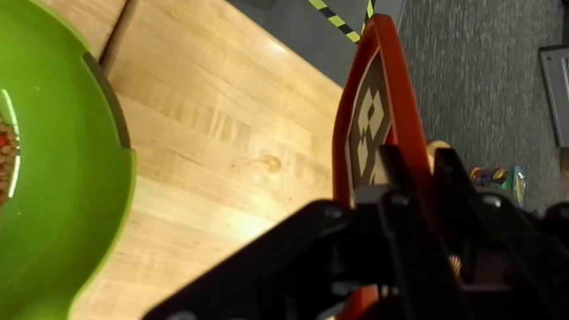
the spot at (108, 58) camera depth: 0.370 meters
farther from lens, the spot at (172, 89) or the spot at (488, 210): The spot at (172, 89)
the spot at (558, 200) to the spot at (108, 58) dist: 4.946 meters
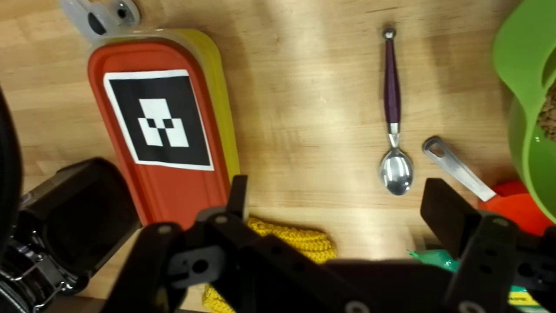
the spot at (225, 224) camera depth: 0.111 meters
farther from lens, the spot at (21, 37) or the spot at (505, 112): The spot at (21, 37)
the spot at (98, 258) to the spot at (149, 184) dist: 0.132 meters
